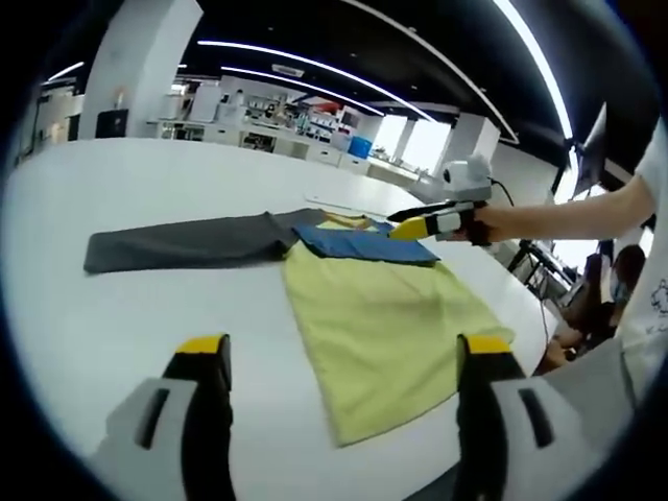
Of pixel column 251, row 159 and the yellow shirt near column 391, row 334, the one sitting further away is pixel column 251, row 159.
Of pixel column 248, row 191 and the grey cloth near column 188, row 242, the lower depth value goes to the grey cloth near column 188, row 242.
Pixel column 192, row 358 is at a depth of 7.0cm.
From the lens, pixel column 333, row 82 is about 530.6cm away.
